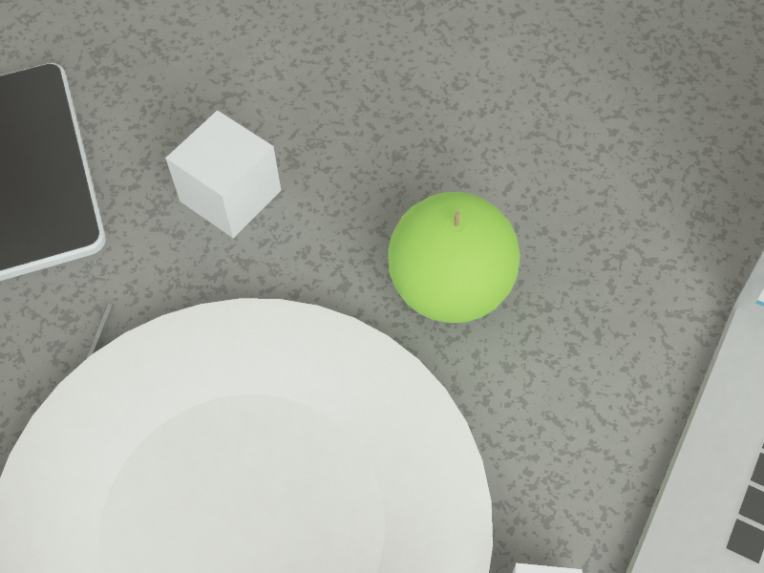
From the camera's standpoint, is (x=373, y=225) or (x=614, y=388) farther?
(x=373, y=225)

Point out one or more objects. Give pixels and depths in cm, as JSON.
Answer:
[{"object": "cube", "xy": [224, 173], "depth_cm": 56.4}]

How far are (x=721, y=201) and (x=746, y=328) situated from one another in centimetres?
9.1

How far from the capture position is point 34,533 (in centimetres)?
49.7

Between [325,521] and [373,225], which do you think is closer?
[325,521]

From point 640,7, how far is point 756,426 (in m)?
0.30

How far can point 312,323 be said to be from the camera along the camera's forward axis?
54.9 cm

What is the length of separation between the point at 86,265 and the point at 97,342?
0.177ft

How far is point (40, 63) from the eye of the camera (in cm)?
66.2

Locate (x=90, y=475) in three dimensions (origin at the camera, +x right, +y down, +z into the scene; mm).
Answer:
(-147, 95, 515)

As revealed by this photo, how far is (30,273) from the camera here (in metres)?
0.58

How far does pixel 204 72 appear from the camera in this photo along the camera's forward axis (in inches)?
25.85

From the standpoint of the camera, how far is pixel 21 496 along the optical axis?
50.4 centimetres

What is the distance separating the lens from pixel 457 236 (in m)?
0.52

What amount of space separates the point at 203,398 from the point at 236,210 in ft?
0.36

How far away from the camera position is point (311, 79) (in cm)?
65.2

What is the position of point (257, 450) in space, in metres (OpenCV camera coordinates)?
(-0.064, 0.084, 0.524)

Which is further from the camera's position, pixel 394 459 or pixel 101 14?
pixel 101 14
